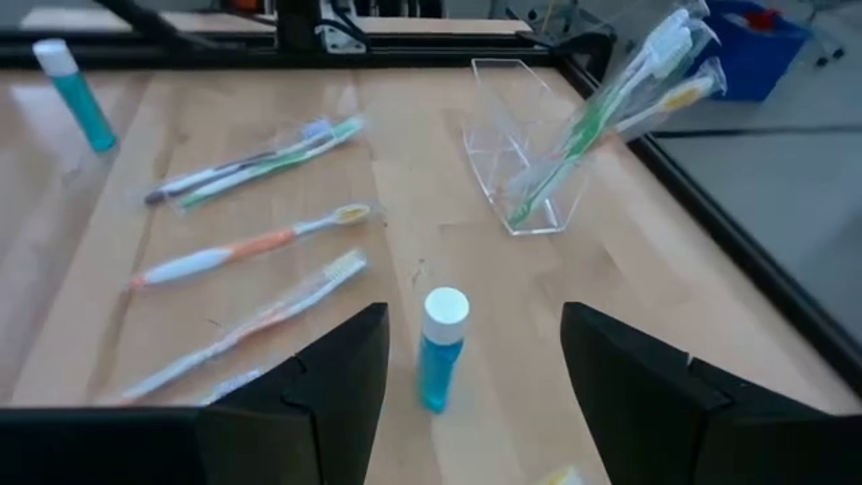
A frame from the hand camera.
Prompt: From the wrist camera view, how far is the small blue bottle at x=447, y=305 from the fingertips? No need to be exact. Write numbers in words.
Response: Eleven centimetres

